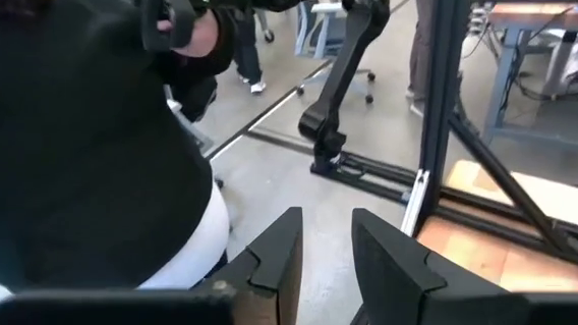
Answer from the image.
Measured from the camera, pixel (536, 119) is 6 feet away.
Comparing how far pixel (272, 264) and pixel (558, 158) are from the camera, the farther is pixel (558, 158).
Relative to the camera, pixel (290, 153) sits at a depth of 8 feet.
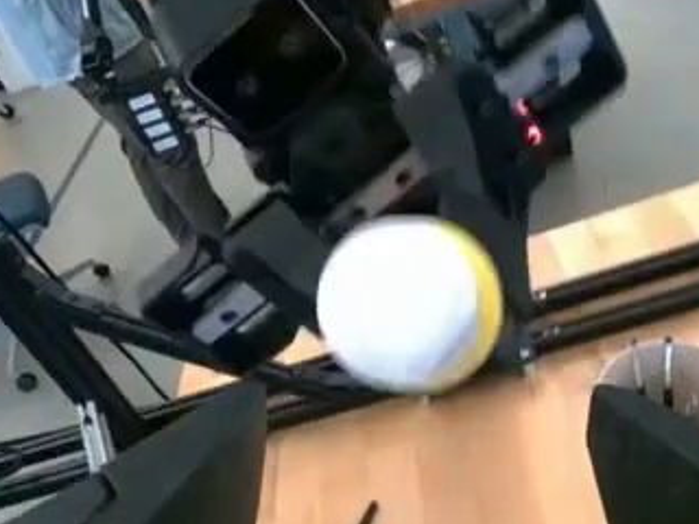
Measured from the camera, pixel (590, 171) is 8 feet away.
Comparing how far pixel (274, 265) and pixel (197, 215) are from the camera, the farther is pixel (197, 215).
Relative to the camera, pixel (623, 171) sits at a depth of 8 feet.
